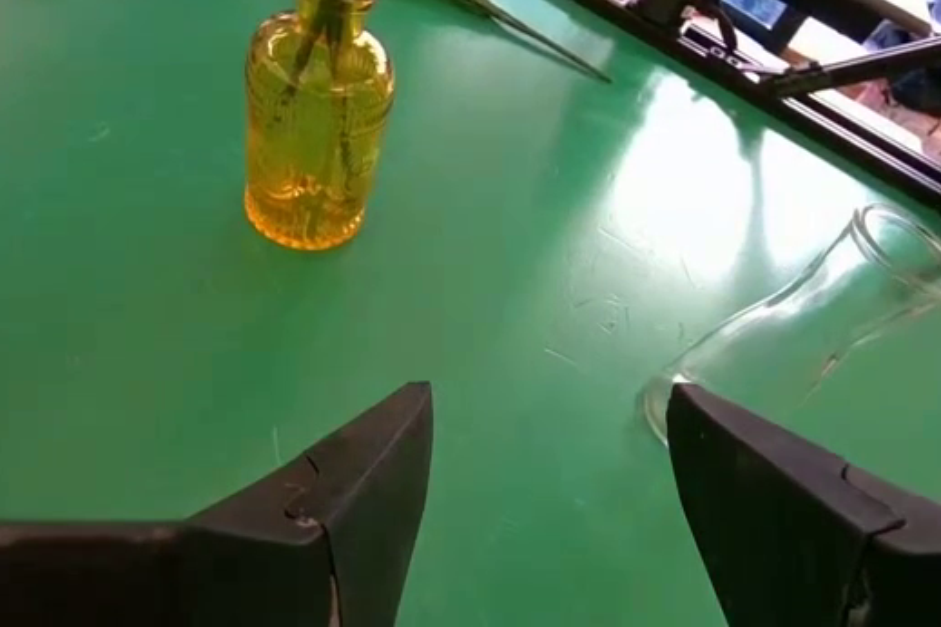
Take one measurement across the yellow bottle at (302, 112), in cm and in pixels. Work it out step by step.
Actual size ≈ 6.4 cm
Edge pixels: (247, 112), (387, 112)
Size in pixels = 387 − 247 = 140 px
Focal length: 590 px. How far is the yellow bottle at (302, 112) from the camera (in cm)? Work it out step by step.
Distance = focal length × actual size ÷ size in pixels = 590 × 6.4 ÷ 140 = 27.0 cm
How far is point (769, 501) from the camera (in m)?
0.07
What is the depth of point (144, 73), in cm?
36.1
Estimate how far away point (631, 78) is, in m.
0.59
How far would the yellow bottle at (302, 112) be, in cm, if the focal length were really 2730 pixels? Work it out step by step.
Distance = focal length × actual size ÷ size in pixels = 2730 × 6.4 ÷ 140 = 124.8 cm
